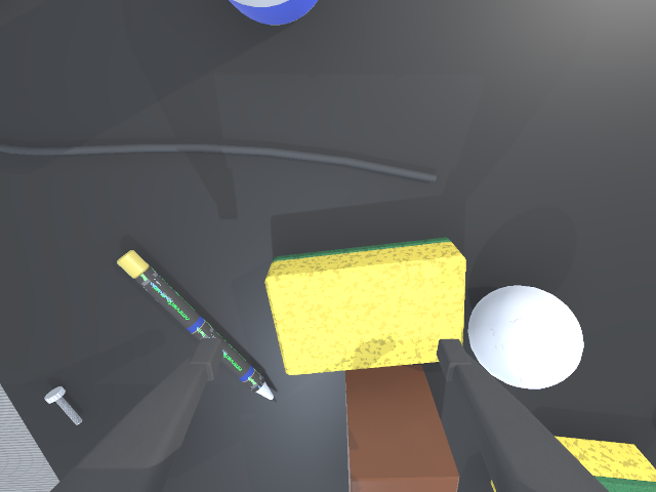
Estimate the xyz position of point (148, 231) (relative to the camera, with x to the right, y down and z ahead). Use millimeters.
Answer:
(-111, -9, 208)

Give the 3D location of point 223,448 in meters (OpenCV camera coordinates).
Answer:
(-0.088, 0.171, 0.287)

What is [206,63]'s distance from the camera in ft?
0.563

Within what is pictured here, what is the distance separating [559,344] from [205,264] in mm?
205

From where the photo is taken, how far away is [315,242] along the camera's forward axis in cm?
21.0

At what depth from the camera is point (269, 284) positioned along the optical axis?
188 mm

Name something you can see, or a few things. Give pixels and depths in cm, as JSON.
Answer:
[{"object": "block", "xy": [396, 433], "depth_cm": 19.8}, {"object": "ball", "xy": [526, 337], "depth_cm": 17.5}, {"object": "bolt", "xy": [63, 403], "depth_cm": 25.8}, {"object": "marker", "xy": [192, 320], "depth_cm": 22.2}, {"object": "sponge", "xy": [367, 304], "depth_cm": 19.3}]

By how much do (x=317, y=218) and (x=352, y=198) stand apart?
0.024 metres

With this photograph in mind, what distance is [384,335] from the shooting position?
20.2 centimetres

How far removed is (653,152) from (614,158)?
20mm

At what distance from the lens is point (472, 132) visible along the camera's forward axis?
0.183m

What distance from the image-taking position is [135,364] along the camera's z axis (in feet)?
0.823

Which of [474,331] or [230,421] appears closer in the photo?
[474,331]

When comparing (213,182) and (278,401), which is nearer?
(213,182)

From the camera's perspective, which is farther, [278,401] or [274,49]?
[278,401]

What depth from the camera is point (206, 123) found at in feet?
0.601

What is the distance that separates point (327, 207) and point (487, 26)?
4.72 inches

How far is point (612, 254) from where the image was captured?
21.1cm
